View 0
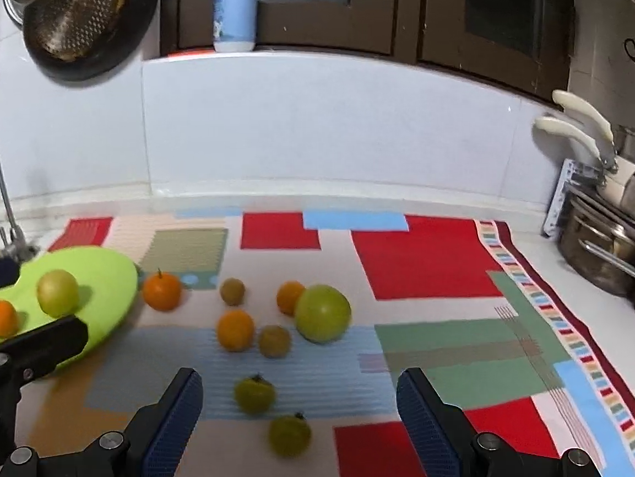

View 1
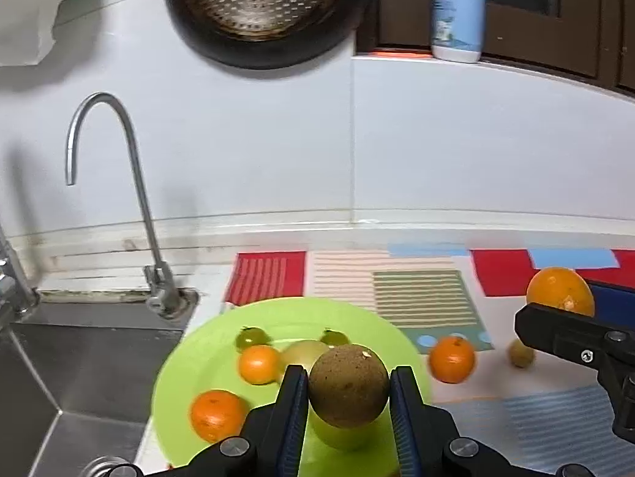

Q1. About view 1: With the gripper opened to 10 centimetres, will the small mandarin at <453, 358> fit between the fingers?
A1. yes

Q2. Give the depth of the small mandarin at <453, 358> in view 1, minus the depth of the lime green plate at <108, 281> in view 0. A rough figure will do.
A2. -5 centimetres

